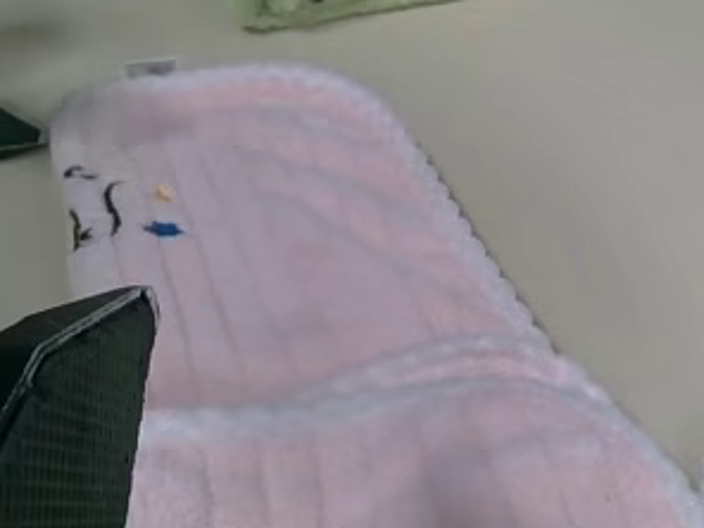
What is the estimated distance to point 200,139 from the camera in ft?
1.147

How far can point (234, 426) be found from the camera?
24.0 centimetres

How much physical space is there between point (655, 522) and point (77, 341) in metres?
0.164

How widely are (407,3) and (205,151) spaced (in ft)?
0.497

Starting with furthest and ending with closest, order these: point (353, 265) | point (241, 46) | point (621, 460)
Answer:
point (241, 46) > point (353, 265) > point (621, 460)

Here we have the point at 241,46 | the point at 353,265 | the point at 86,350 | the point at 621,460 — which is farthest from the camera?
the point at 241,46

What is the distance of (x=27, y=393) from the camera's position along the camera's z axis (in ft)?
0.231

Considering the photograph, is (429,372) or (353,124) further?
(353,124)

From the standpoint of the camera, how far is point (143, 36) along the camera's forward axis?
42.3cm

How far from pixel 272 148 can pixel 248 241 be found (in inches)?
2.20

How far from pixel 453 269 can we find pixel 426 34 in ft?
0.570

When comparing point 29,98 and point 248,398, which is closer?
point 248,398

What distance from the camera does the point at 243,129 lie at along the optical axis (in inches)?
14.05

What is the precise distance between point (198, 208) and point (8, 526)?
25.5 cm

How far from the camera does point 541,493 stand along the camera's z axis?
0.215 metres

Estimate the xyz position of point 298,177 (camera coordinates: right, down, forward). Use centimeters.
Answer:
(-1.8, -3.1, 33.2)

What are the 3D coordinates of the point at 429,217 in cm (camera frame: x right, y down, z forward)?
(2.6, -1.6, 31.3)

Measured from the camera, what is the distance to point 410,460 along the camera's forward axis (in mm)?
229

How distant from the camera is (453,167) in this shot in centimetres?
33.8

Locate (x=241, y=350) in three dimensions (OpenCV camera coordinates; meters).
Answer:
(-0.030, 0.024, 0.264)

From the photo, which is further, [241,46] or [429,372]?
[241,46]

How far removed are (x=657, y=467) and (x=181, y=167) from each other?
0.194 m

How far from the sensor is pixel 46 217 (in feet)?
1.037
